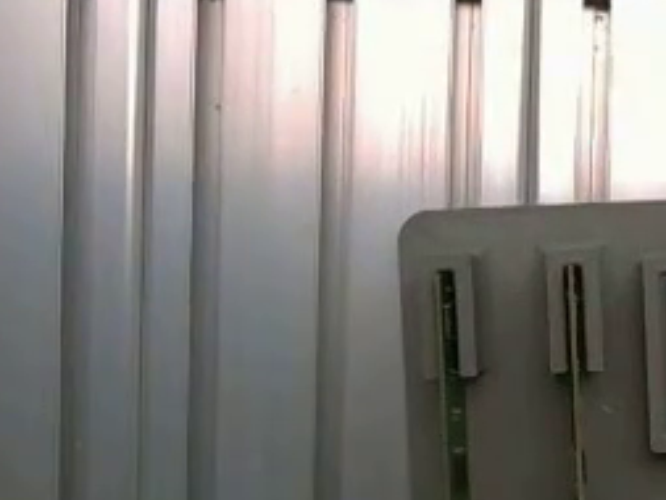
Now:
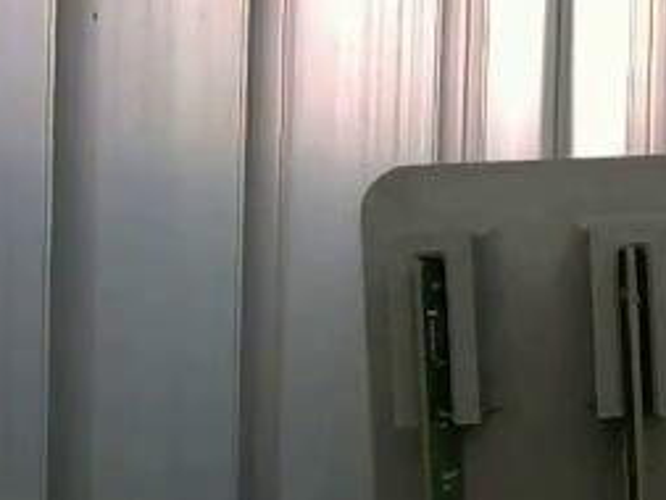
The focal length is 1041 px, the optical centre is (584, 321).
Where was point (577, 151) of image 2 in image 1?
[541, 199]
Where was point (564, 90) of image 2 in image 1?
[532, 158]
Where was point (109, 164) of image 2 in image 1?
[229, 207]
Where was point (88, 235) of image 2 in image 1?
[215, 255]
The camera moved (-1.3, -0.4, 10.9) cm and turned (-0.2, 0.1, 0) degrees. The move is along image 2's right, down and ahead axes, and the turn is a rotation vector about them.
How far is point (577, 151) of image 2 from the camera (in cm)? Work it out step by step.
Same point in image 1: (541, 199)
Lens distortion: small
Without the rotation = (541, 199) rotated by (0.2, -0.1, 0) degrees = (539, 195)
Shift in y = 195 - 151 = 44 px
Pixels from centre = 195 - 321 = -126 px
Depth = (focal length × move down - pixels from centre × move ahead) / shift = (1041 × (-0.4) - (-126) × 10.9) / 44 = (-416.4 - (-1373.4)) / 44 = 957 / 44 = 21.8 cm
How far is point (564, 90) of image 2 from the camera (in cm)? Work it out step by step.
Same point in image 1: (532, 158)
Lens distortion: small
Without the rotation = (532, 158) rotated by (0.2, -0.1, 0) degrees = (530, 154)
Shift in y = 154 - 90 = 64 px
Pixels from centre = 154 - 321 = -167 px
Depth = (focal length × move down - pixels from centre × move ahead) / shift = (1041 × (-0.4) - (-167) × 10.9) / 64 = (-416.4 - (-1820.3)) / 64 = 1403.9 / 64 = 21.9 cm
